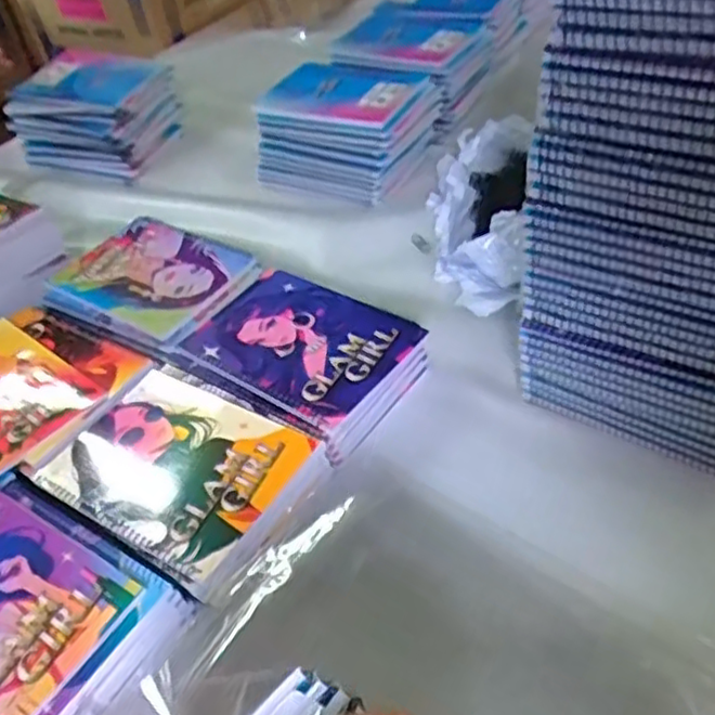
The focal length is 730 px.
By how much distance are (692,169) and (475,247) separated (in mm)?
363

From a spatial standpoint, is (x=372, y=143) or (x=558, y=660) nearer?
(x=558, y=660)

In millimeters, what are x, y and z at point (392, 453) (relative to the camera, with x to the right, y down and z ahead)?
(32, 87, 663)

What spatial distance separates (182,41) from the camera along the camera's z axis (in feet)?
4.826

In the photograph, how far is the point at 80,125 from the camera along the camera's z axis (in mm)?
1056

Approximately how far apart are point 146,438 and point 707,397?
1.484 feet

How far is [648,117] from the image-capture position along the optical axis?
0.430 meters

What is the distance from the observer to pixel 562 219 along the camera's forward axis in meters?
0.520

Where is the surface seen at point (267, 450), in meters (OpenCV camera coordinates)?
(-0.074, 0.076, 0.600)

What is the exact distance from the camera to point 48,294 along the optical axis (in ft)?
2.667

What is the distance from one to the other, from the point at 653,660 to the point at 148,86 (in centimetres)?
97.0

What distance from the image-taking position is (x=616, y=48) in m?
0.413

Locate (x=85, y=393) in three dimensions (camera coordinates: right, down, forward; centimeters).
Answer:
(-25.5, 3.4, 68.2)

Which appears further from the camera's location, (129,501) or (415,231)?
(415,231)

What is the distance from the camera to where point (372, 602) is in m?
0.565

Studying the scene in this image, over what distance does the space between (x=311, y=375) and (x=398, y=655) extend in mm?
246

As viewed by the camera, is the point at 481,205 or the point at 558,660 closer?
the point at 558,660

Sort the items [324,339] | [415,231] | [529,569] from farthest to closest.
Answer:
[415,231]
[324,339]
[529,569]

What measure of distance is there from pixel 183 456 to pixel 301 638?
0.567 ft

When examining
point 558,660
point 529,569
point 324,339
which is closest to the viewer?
point 558,660

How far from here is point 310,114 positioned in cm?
92.9

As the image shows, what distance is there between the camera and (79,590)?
52.6cm

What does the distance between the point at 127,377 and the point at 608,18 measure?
50.4 cm
